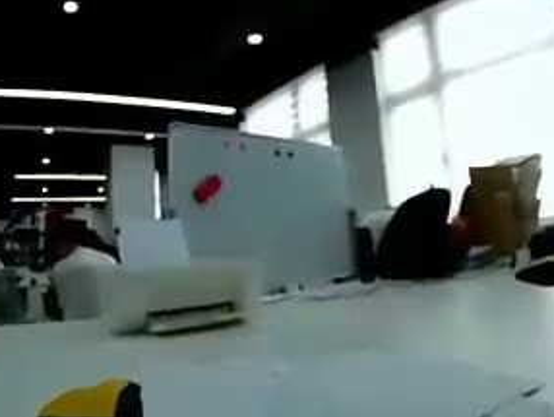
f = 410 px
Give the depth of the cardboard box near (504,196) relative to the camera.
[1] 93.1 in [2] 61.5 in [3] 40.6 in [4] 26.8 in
[2]
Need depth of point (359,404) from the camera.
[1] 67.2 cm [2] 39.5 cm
[2]
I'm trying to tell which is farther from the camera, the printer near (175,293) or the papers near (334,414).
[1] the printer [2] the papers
[1]
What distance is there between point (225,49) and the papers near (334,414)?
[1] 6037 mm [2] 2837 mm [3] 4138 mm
[3]
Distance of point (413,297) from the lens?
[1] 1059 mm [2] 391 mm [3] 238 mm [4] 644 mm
[1]
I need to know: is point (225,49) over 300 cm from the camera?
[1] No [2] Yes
[2]
